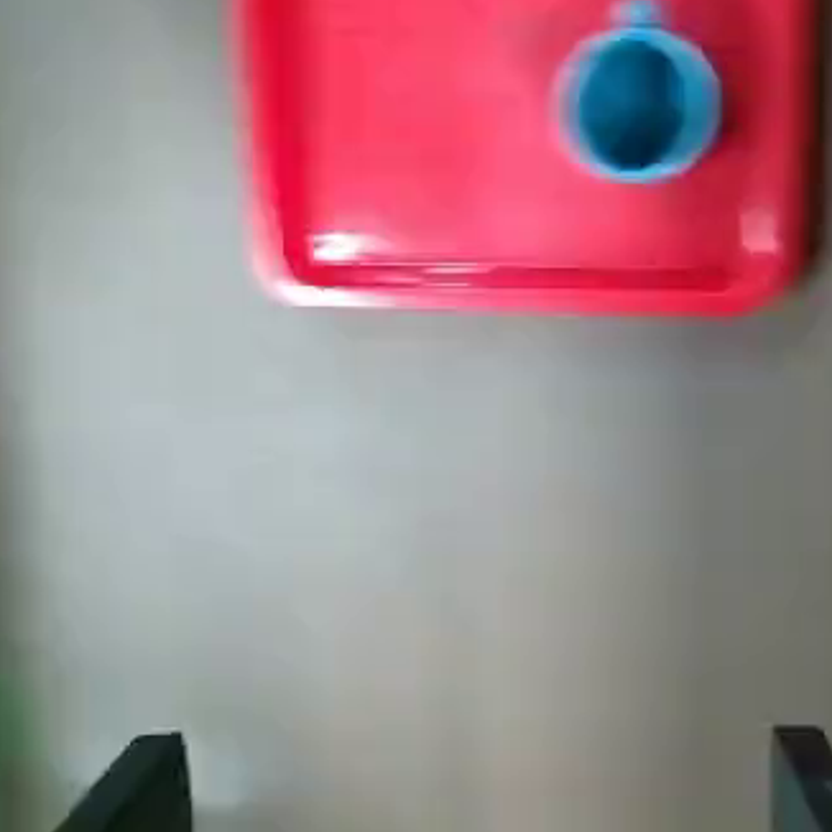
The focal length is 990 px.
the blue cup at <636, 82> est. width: 3.2 inches
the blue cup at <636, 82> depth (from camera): 21.6 inches
